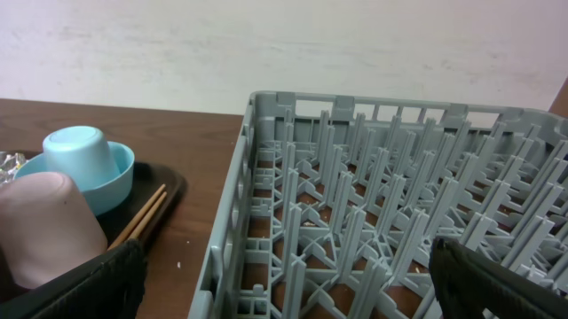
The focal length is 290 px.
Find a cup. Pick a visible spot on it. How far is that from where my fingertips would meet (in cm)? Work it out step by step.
Where the fingertips would meet: at (280, 263), depth ≈ 9.5 cm
Cup: at (75, 145), depth ≈ 29.4 cm
Forward = object depth - fingertip depth = 29.4 - 9.5 = 19.9 cm
Right of the fingertips ≈ -21.2 cm
Down from the fingertips ≈ -4.8 cm
Distance = √(forward² + right² + down²) = √(19.9² + (-21.2)² + (-4.8)²) = 29.5 cm
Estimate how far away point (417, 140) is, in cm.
41.7
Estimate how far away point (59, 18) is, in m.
0.51
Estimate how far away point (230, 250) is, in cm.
19.8
